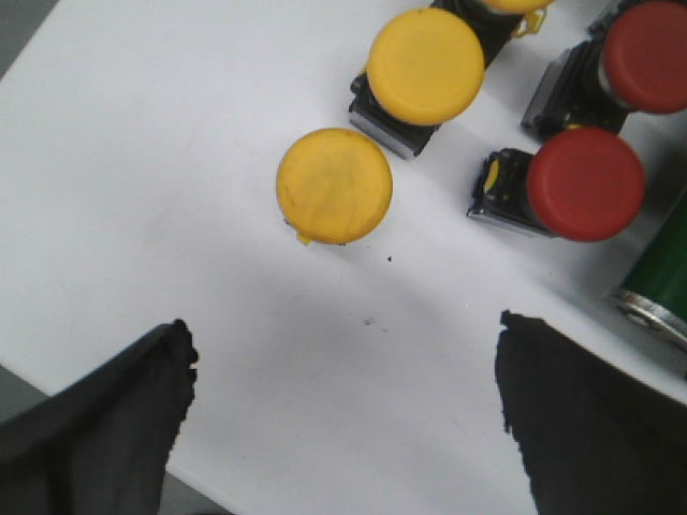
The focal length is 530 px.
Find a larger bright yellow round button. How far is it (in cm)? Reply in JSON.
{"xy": [335, 188], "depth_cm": 16.9}
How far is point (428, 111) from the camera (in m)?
0.17
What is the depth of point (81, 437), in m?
0.07
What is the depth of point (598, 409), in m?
0.08
